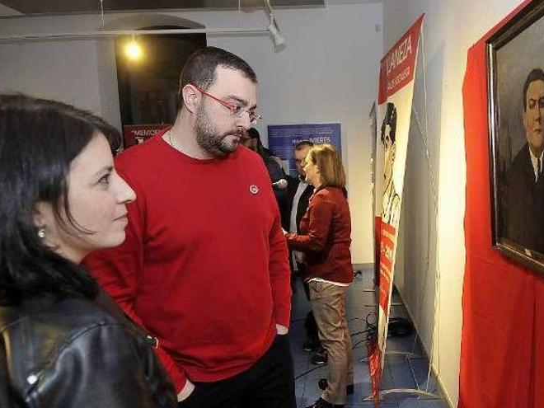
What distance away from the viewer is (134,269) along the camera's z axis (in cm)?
135

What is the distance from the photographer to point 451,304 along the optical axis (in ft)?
8.22

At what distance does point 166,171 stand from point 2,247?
77 centimetres

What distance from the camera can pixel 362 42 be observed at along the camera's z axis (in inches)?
233

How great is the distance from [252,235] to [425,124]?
2016mm

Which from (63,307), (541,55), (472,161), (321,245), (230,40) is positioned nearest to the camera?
(63,307)

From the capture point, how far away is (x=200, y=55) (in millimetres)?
1464

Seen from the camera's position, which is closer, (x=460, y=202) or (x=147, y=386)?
(x=147, y=386)

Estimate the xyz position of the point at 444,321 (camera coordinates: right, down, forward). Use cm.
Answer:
(100, 68, 268)

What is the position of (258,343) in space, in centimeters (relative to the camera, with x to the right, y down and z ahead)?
(-4, 45, 152)

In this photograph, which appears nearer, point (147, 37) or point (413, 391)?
point (413, 391)

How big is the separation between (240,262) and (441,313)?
1.78 m

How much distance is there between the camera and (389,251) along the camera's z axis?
100 inches

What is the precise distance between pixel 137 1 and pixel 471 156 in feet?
16.2

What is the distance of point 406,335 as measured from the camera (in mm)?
3919

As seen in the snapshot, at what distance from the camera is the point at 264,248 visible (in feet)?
5.11

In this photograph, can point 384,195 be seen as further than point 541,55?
Yes

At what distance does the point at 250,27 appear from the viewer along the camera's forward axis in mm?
5998

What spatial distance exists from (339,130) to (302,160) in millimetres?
2236

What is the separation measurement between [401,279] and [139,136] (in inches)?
154

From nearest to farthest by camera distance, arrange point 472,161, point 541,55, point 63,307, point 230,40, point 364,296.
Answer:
point 63,307
point 541,55
point 472,161
point 364,296
point 230,40

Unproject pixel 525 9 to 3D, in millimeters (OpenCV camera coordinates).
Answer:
(732, -562, 1324)

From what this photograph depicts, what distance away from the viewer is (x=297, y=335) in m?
4.03
